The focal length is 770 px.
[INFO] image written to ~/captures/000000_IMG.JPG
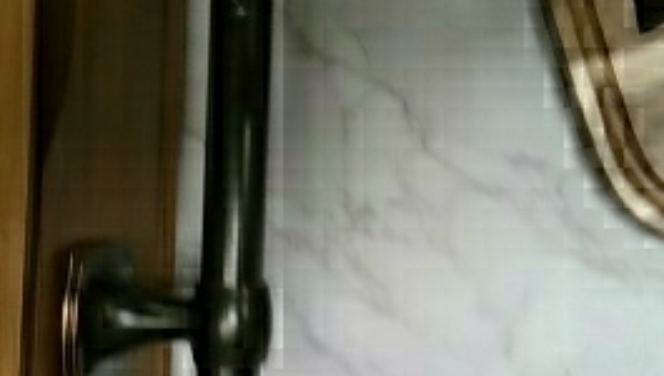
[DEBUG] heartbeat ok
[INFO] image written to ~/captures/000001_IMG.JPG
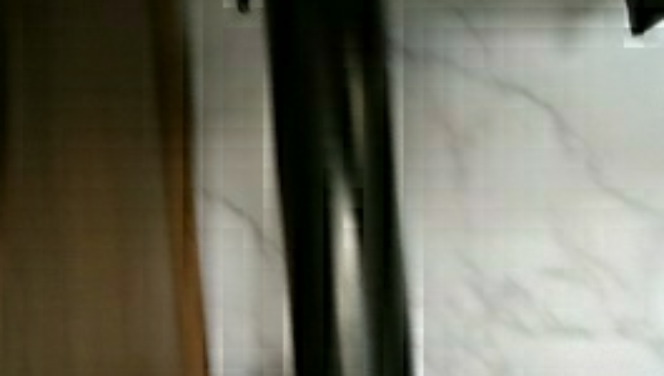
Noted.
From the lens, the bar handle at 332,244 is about 13.1 cm away.
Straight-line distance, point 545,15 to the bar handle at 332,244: 10.7 cm.
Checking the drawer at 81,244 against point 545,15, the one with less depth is the drawer at 81,244.
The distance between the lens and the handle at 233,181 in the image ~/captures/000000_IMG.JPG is 25.0 cm.
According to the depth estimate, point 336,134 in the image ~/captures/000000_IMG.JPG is 32.9 cm from the camera.
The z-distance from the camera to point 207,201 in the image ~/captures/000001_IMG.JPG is 21.8 cm.
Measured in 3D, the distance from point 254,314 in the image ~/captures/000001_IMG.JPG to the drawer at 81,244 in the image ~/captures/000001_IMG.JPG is 8.4 cm.
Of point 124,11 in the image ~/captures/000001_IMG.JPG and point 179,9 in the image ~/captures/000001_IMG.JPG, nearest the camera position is point 124,11 in the image ~/captures/000001_IMG.JPG.
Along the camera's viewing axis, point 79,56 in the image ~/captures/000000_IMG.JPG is 24.2 cm out.
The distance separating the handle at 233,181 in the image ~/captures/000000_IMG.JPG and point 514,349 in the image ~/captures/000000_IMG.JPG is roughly 14.2 cm.
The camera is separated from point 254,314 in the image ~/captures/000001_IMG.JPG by 21.8 cm.
